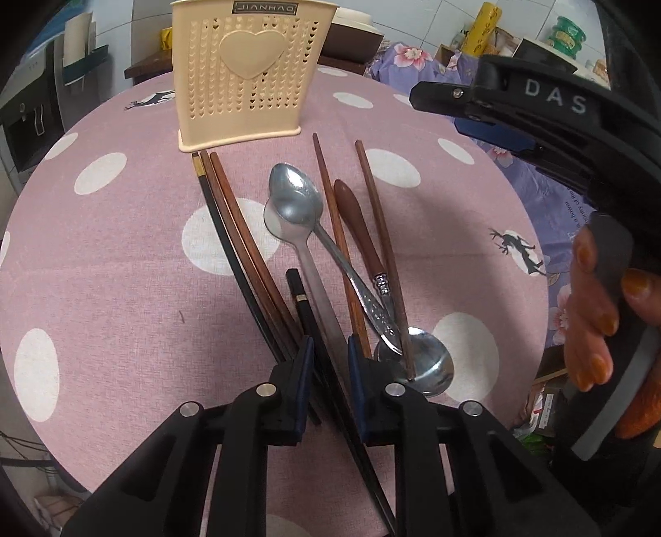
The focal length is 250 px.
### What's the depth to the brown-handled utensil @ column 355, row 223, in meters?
Around 0.186 m.

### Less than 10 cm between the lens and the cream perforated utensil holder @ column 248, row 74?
No.

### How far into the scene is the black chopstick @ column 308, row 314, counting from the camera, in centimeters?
Around 14.5 cm.

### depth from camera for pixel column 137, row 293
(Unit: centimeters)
Around 12.6 cm.

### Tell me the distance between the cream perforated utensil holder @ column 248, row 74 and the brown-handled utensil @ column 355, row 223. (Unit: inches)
Around 6.6 in.

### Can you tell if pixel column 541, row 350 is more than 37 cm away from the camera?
No.

